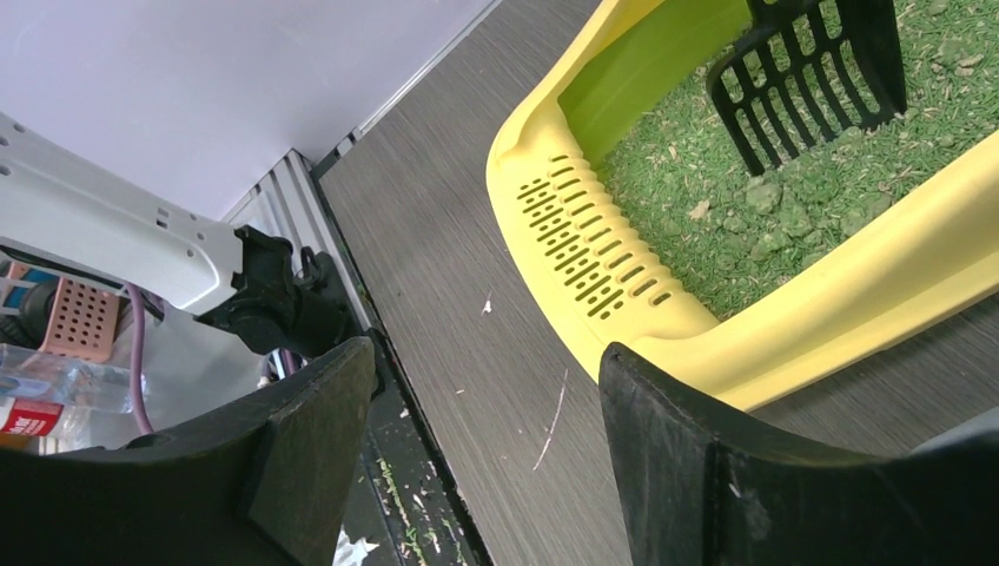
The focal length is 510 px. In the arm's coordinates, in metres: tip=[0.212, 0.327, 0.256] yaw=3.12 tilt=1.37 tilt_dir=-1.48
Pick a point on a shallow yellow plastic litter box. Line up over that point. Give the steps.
Shallow yellow plastic litter box: pixel (913, 268)
Spot straight below the gripper: (658, 459)
Offset right in the image ≈ 0.139 m
Offset up in the image ≈ 0.052 m
Image right, in the arm's axes = (cos(yaw), sin(yaw)) = (cos(3.12), sin(3.12)) = (-1.000, 0.022)
Image up, in the arm's axes = (-sin(yaw), cos(yaw)) = (-0.022, -1.000)
Move = offset right × image right + offset up × image up = 0.139 × (-1.000, 0.022) + 0.052 × (-0.022, -1.000) = (-0.140, -0.049) m
Goal = tip + move = (0.212, 0.327) + (-0.140, -0.049) = (0.072, 0.278) m
Distance to move = √((-0.140)² + (-0.049)²) = 0.148 m
Lined up before moving (within 0.02 m)? 0.148 ≥ 0.02, so no
